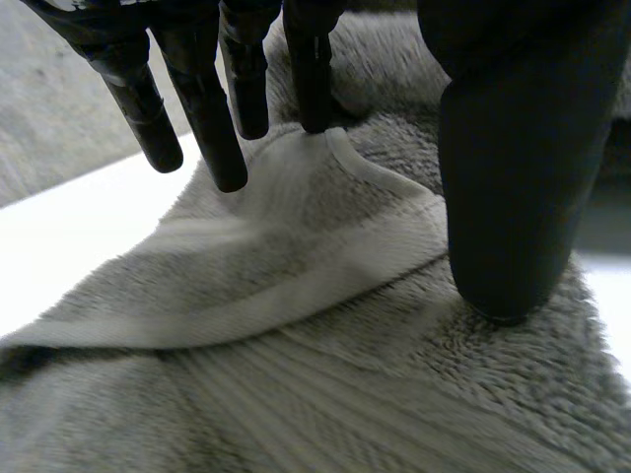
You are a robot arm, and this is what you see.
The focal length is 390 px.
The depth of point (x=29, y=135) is 559 mm.
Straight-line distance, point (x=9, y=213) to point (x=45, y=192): 56 mm.
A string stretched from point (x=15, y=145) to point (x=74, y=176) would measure 83 mm.
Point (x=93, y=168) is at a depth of 622 mm.
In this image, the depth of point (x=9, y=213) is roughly 424 mm.
